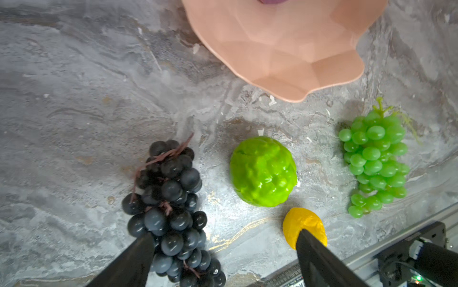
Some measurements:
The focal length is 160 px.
> From the hand camera, give the bumpy lime-green fruit at x=263, y=164's vertical offset from the gripper centerline.
Up by 0.5 cm.
> From the hand camera, give the salmon-pink fruit bowl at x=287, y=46's vertical offset from the gripper centerline.
Up by 10.5 cm.
> To grab the yellow fruit at x=301, y=219, do I steer left or right?
Right.
> Does the bumpy lime-green fruit at x=263, y=164 appear on the right-hand side relative to the gripper?
Yes.
> You're trying to reach the salmon-pink fruit bowl. Move left or right?
Right.
> how far is the bumpy lime-green fruit at x=263, y=164 in front of gripper along the direction its pointing
7.0 cm.
> How far forward must the end effector still travel before its fingertips come level with the salmon-pink fruit bowl?
18.4 cm.
> How far to go forward till I'm level with the yellow fruit at x=301, y=219?
8.5 cm.
